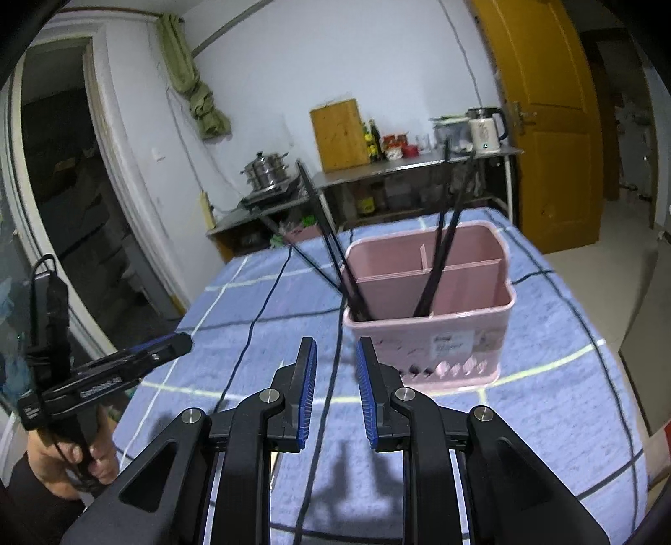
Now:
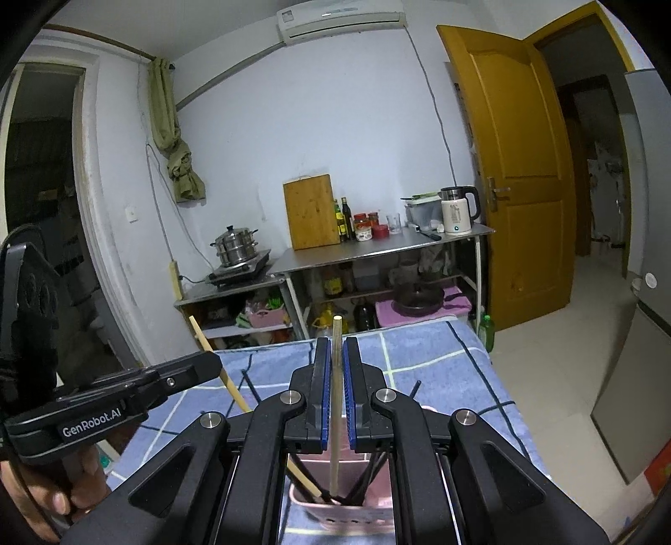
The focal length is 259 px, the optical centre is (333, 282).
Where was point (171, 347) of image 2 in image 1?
[204, 277]
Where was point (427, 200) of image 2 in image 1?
[454, 121]
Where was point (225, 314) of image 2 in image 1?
[258, 238]
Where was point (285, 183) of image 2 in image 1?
[312, 110]
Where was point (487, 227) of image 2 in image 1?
[515, 148]
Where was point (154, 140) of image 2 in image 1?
[173, 85]
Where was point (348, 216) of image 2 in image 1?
[377, 138]
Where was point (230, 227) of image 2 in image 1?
[259, 154]
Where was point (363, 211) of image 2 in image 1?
[392, 132]
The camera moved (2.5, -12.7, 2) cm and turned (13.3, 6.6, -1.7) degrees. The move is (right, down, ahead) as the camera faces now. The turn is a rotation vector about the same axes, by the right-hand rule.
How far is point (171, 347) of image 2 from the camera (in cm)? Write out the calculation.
Match in image 1: (204, 277)
Lens distortion: too large to triangulate
Depth by eye ~ 125.0 cm
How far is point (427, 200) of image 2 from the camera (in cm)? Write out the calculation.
Match in image 1: (454, 121)
Lens distortion: too large to triangulate
Depth by eye ~ 129.4 cm
